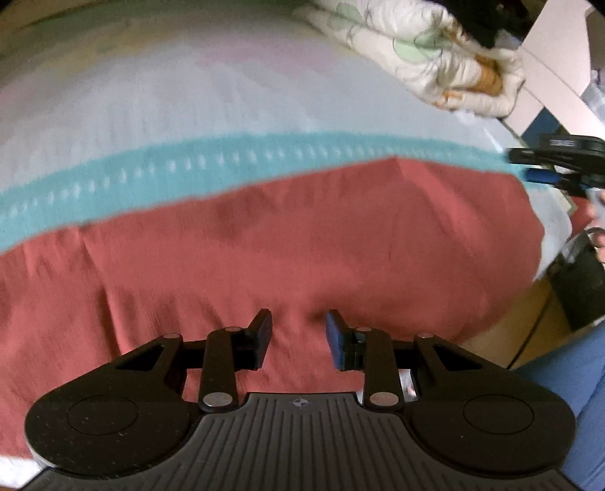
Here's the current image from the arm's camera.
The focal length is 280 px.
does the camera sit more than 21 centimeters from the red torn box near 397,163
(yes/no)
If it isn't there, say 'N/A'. N/A
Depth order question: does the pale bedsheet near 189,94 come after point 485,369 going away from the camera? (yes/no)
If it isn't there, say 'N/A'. yes
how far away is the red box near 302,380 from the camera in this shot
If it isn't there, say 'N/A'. N/A
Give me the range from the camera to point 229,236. 21.0 centimeters
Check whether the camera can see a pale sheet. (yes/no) yes
